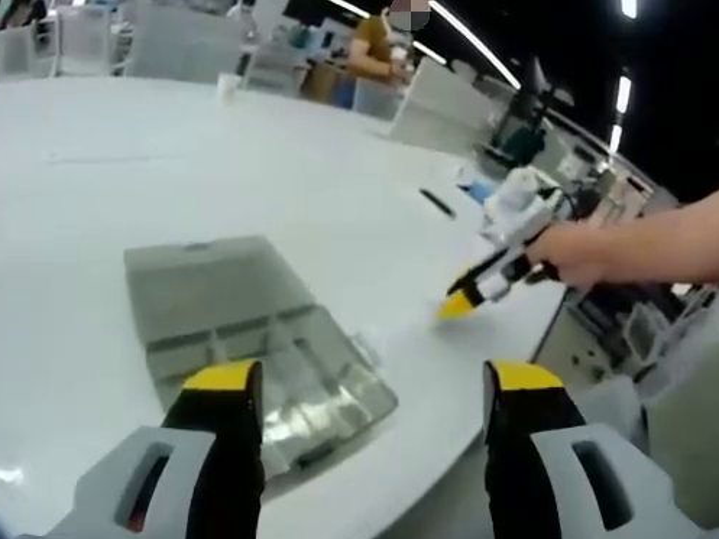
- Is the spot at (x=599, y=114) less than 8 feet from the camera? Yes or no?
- no
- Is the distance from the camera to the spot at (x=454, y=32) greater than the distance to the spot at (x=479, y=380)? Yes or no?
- yes
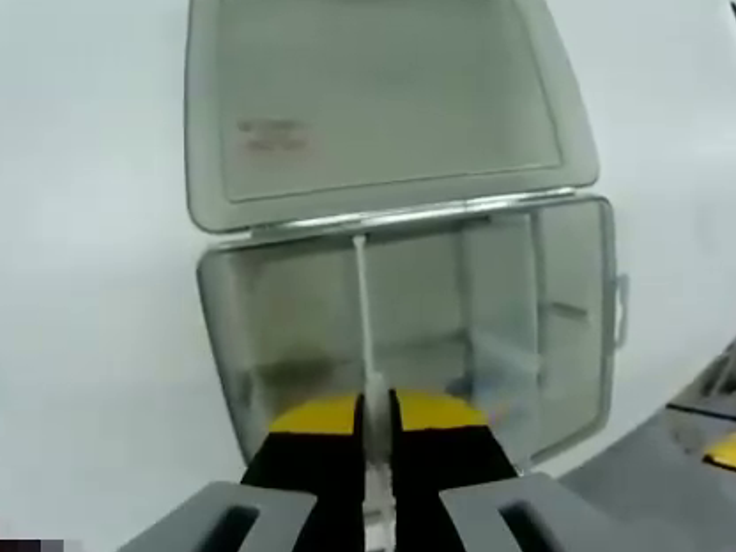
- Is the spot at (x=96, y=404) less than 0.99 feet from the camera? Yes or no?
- yes
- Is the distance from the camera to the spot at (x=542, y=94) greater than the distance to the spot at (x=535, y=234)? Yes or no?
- no
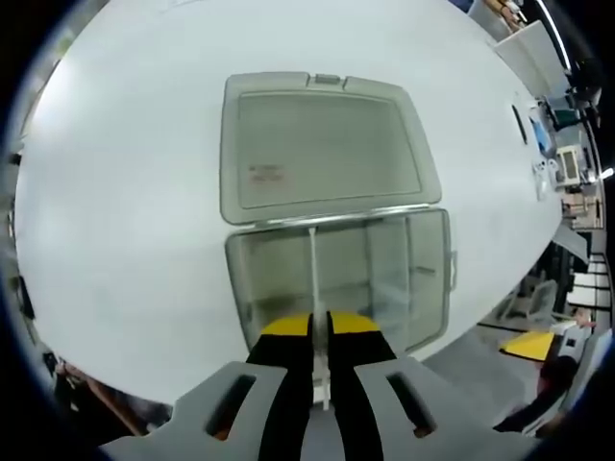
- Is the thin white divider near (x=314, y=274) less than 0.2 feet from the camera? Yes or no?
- no
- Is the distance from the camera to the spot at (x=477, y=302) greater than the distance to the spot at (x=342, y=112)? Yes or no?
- yes
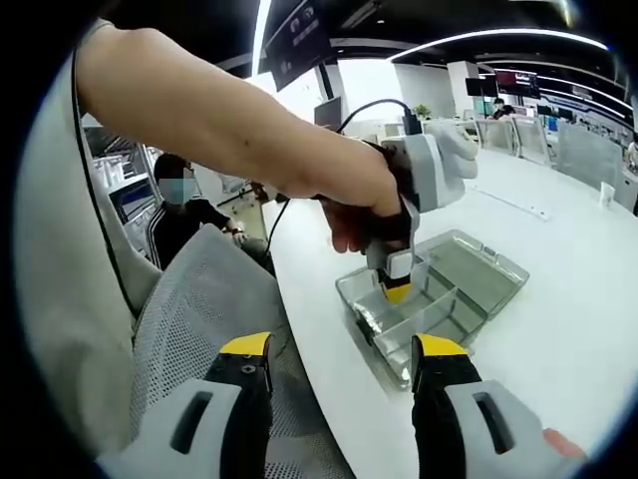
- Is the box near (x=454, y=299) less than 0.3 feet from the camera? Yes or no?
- no
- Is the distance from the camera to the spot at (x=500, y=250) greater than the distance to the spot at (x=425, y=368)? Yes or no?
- yes
